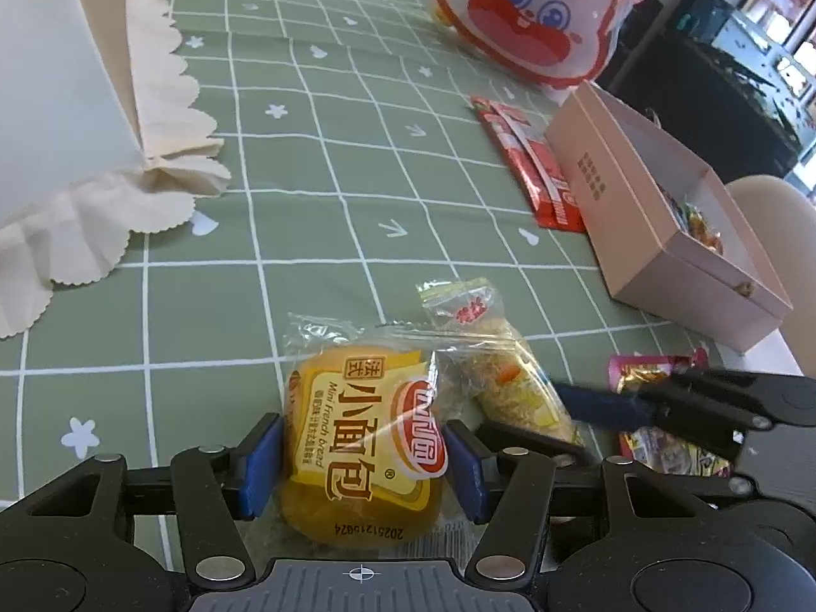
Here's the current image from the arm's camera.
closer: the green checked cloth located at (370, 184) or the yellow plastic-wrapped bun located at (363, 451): The yellow plastic-wrapped bun
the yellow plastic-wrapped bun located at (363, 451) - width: 4.3 cm
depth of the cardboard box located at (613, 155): 29.5 cm
